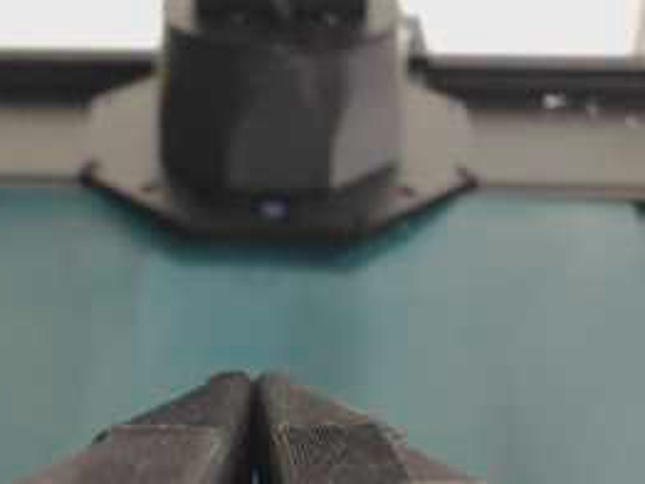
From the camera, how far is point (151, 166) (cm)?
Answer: 80.0 cm
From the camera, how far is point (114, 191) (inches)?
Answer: 30.9 in
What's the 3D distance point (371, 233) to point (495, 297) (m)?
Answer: 0.072 m
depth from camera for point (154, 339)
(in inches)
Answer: 27.3 in
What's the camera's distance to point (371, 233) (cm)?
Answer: 76.7 cm
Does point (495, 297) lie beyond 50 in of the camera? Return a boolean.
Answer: false
